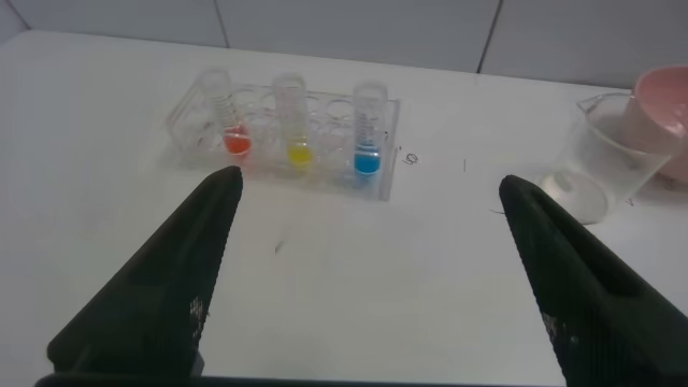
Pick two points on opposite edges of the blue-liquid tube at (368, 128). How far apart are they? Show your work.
Actual size ≈ 2.8 cm
Edges: (355, 128), (385, 128)
Apparent size = 385 − 355 = 30 px
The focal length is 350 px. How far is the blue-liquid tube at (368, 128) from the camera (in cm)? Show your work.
Depth = focal length × actual size / apparent size = 350 × 2.8 / 30 = 32.7 cm
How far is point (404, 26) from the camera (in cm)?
48.5
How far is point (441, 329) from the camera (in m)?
0.301
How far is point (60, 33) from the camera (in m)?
0.626
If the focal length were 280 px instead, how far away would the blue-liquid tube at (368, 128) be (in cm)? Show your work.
Depth = focal length × actual size / apparent size = 280 × 2.8 / 30 = 26.1 cm
